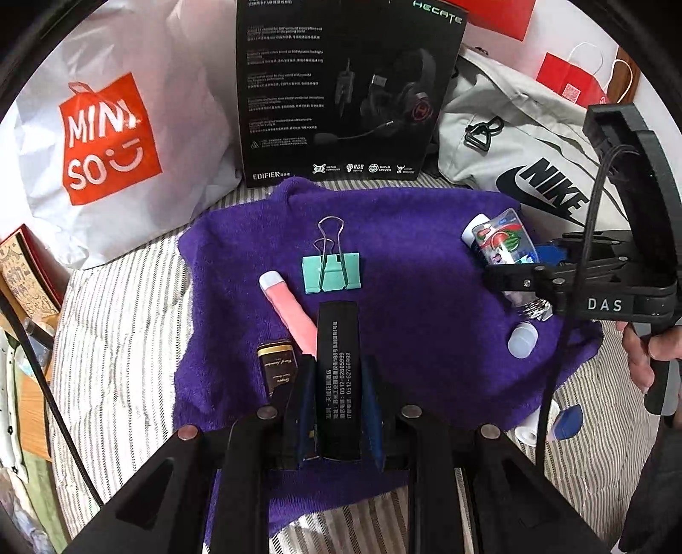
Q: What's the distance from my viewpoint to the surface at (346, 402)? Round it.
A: about 11 centimetres
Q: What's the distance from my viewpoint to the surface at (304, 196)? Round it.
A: about 20 centimetres
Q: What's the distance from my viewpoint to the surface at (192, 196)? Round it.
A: about 20 centimetres
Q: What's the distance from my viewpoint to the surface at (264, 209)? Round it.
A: about 19 centimetres
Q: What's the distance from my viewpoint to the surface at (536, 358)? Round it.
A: about 18 centimetres
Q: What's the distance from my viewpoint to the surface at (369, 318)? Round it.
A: about 18 centimetres
